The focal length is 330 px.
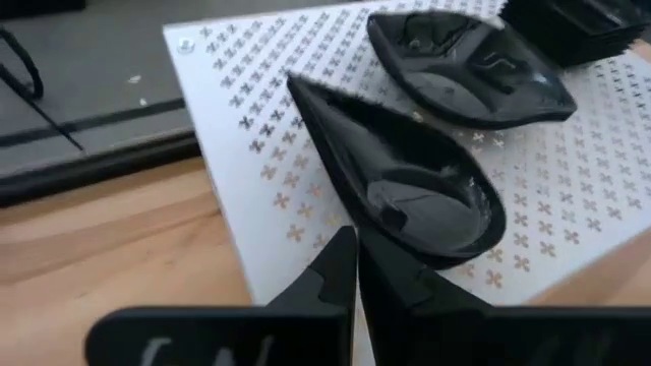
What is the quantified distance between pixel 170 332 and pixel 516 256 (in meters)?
0.141

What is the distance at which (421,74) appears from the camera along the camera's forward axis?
16.5cm

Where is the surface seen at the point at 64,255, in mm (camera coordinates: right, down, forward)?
(-201, 53, 248)

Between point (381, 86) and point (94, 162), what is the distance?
25.4 cm

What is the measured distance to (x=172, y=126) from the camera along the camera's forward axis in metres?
1.431

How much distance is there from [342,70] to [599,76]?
18.3 cm

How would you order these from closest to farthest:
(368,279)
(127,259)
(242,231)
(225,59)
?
(368,279), (242,231), (225,59), (127,259)

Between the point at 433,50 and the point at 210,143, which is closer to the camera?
the point at 210,143

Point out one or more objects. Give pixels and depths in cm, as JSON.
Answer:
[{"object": "teardrop plate", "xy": [396, 167], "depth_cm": 12.7}]

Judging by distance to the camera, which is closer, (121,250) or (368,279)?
(368,279)

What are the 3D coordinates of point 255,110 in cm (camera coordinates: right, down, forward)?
(-3.7, -3.9, 16.6)

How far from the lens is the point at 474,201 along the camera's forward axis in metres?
0.124

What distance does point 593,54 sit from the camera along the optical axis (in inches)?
8.46

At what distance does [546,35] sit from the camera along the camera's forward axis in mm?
220

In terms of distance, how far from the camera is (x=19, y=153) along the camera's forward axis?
4.152 ft

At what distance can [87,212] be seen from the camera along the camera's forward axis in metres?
0.271

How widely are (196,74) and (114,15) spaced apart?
2.197 m

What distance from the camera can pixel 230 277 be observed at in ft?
0.839
